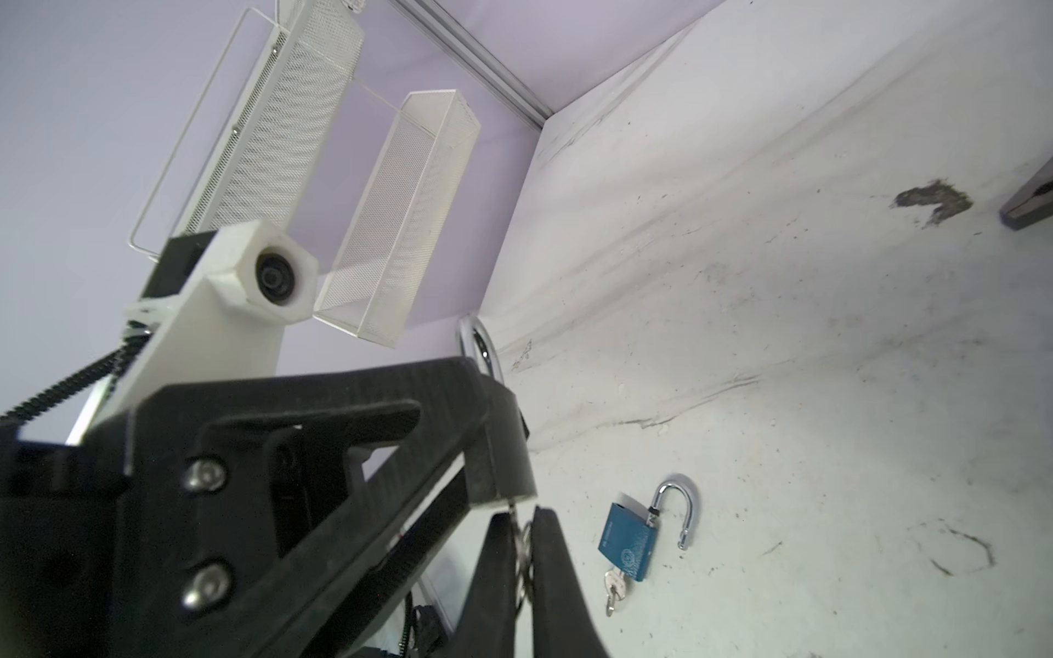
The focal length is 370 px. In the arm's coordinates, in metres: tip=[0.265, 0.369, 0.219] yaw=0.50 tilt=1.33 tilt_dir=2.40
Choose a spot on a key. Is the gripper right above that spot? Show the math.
Key: pixel (519, 542)
Going straight down, the gripper lands at: (516, 529)
Error right in the picture ≈ 0.008 m
Error up in the picture ≈ -0.004 m
Picture right, in the arm's axes = (cos(yaw), sin(yaw)) = (cos(0.50), sin(0.50)) = (0.878, 0.479)
Picture up, in the arm's axes = (-sin(yaw), cos(yaw)) = (-0.479, 0.878)
Move = error right · picture right + error up · picture up = 0.008 · (0.878, 0.479) + (-0.004) · (-0.479, 0.878) = (0.009, 0.000) m
Target = tip + move = (0.265, 0.369) + (0.009, 0.000) = (0.274, 0.369) m
Length of the move = √(0.009² + 0.000²) = 0.009 m
Lined up (within 0.02 m)? 0.009 < 0.02, so yes
